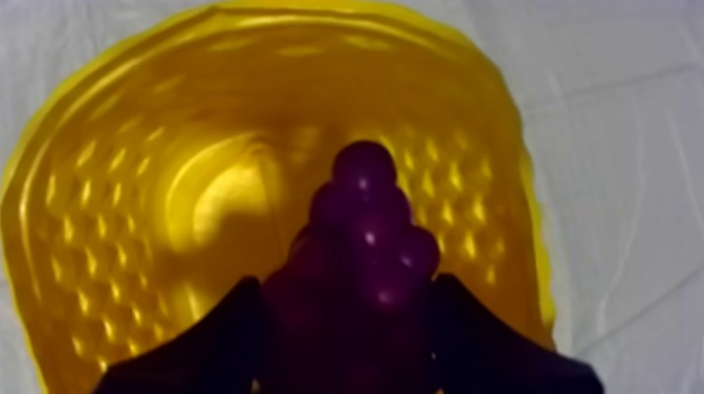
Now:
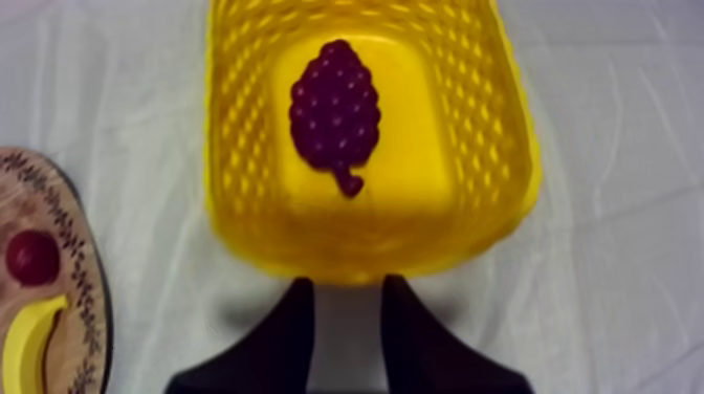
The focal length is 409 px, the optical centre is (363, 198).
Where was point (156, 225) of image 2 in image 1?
out of view
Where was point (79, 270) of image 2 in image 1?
out of view
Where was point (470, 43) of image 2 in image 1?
[477, 201]
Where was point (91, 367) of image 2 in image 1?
out of view
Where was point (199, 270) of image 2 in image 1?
out of view
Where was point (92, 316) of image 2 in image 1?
out of view
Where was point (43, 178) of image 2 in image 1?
out of view
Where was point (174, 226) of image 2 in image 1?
out of view
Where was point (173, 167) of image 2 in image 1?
hidden
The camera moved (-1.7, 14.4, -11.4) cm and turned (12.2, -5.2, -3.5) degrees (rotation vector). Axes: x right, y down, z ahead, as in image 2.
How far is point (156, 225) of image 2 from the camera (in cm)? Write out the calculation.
In image 1: out of view, so can't triangulate
Estimated depth ≈ 29.2 cm
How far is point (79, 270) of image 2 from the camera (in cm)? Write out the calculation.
In image 1: out of view, so can't triangulate
Estimated depth ≈ 27.0 cm
